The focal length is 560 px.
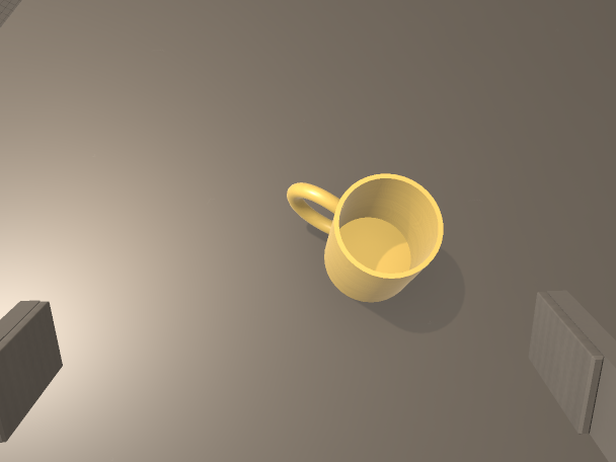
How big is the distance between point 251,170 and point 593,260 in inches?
10.52

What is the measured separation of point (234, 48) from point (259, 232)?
16.0 centimetres

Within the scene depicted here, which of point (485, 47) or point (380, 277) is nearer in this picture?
point (380, 277)

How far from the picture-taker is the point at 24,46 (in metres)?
0.453

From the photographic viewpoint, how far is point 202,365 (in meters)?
0.384

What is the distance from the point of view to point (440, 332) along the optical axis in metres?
0.399

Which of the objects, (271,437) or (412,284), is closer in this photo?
(271,437)

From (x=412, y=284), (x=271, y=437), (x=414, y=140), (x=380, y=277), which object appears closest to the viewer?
(x=380, y=277)

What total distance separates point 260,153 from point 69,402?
22.3 cm

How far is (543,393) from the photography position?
1.277 feet

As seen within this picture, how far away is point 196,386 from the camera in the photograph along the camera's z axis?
38.0 centimetres

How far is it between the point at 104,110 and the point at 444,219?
27.6 cm

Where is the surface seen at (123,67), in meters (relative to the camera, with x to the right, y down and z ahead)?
(-0.148, -0.131, 0.451)

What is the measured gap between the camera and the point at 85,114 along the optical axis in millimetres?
437

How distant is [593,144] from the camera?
0.450m

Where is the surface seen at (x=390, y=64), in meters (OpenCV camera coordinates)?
(0.068, -0.137, 0.463)

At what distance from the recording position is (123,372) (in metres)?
0.381

